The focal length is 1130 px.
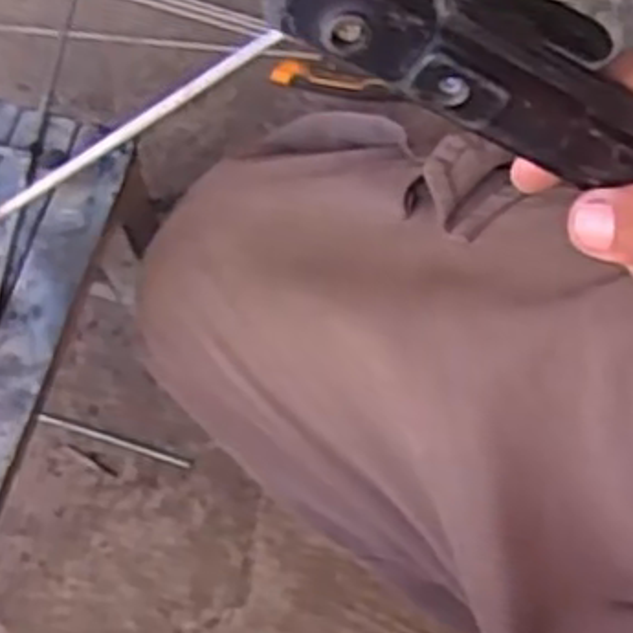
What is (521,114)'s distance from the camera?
0.323 meters

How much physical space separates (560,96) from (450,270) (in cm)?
9.9

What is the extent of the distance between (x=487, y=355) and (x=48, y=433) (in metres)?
0.498

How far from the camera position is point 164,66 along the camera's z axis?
892mm

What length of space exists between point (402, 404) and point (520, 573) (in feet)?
0.243

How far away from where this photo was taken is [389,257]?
1.386 feet

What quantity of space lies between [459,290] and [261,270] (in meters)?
0.079

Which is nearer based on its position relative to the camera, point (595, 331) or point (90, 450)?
point (595, 331)

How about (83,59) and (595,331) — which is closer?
(595,331)

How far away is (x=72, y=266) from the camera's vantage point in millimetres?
430

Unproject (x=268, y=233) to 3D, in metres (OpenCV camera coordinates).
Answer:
(-0.019, -0.032, 0.440)

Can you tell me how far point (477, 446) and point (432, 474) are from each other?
21mm

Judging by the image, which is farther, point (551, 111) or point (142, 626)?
point (142, 626)

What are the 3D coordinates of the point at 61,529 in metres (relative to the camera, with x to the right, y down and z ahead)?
(-0.181, 0.151, 0.796)

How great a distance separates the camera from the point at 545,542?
40.6 centimetres

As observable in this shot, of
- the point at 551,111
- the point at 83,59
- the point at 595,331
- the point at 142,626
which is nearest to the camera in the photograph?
the point at 551,111

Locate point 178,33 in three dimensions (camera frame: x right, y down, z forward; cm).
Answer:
(-10.9, -22.3, 89.8)

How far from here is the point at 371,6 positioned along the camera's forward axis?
0.986ft

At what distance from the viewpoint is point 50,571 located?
786 millimetres

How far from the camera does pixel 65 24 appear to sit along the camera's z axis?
2.972 feet

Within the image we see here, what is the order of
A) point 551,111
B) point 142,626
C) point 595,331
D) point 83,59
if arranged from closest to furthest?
point 551,111
point 595,331
point 142,626
point 83,59

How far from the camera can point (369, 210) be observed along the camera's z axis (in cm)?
43.4

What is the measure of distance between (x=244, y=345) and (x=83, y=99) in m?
0.499
